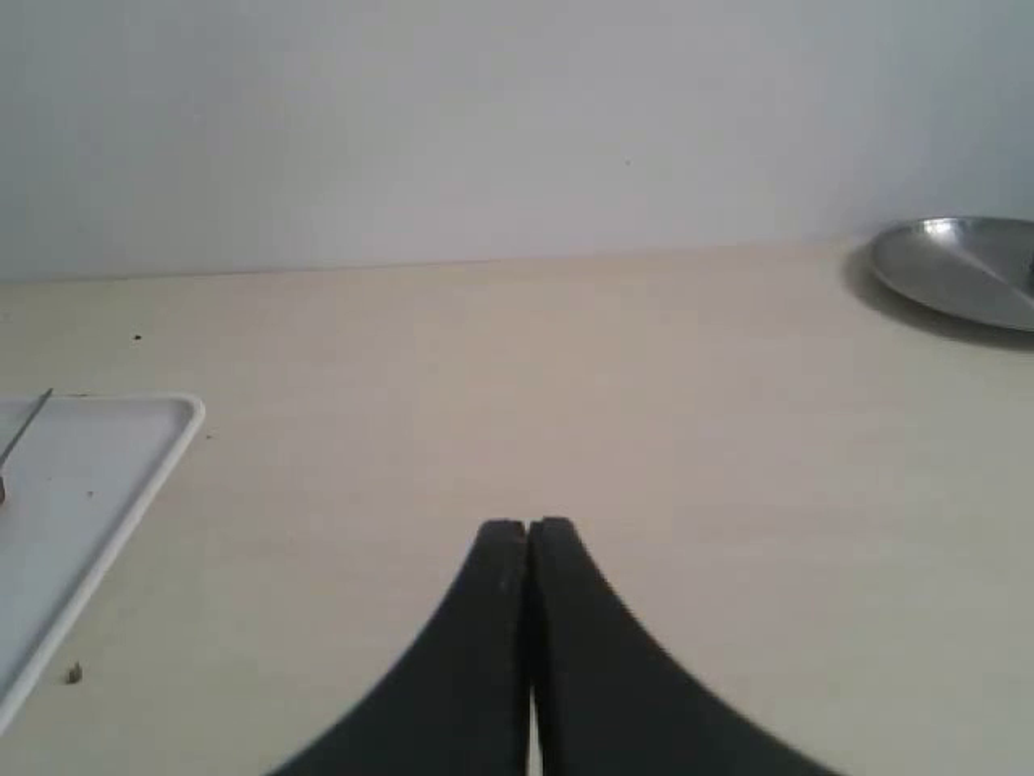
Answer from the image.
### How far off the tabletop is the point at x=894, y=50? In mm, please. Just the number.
153

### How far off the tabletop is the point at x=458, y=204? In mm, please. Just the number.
51

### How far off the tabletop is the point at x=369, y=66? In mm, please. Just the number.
161

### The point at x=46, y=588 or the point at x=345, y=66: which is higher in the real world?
point at x=345, y=66

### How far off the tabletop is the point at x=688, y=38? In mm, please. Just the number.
170

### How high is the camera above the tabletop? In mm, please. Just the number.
271

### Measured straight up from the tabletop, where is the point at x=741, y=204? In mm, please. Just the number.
39

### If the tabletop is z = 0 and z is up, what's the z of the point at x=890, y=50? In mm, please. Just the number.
153

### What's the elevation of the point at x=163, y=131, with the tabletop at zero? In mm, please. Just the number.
121

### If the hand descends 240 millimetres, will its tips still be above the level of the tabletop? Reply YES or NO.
NO

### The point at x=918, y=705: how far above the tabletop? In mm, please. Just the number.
0

